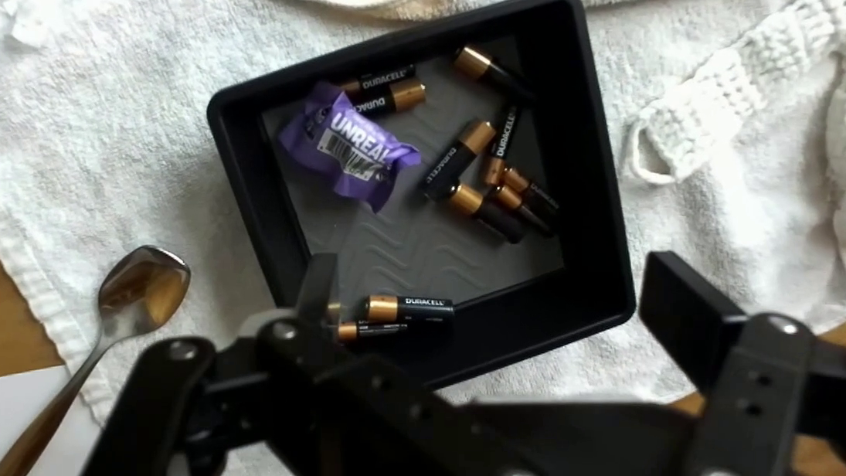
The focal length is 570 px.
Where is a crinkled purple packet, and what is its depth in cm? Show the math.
Location: (338, 142)
Endpoints: (302, 113), (393, 184)
Size in pixels = √((393 − 302)² + (184 − 113)²) = 115 px
Real size ≈ 5.6 cm
Depth = focal length × real size / size in pixels = 570 × 5.6 / 115 = 27.8 cm
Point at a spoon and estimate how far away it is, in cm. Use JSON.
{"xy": [145, 285], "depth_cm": 28.9}
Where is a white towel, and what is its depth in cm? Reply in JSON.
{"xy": [59, 71], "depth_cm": 27.0}
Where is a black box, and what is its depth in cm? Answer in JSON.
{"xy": [550, 311], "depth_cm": 31.1}
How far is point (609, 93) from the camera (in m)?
0.308
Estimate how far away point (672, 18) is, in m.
0.301
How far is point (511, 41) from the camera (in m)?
0.294
